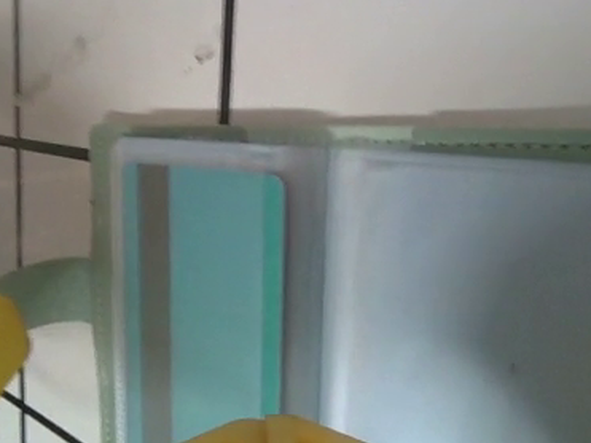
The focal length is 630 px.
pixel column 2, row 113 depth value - 21.8 cm.
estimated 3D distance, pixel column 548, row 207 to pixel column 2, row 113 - 18.8 cm.
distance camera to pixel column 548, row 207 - 10.5 cm.
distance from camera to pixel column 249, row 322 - 14.3 cm.
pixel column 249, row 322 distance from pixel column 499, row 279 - 5.7 cm.
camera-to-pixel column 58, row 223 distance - 20.3 cm.
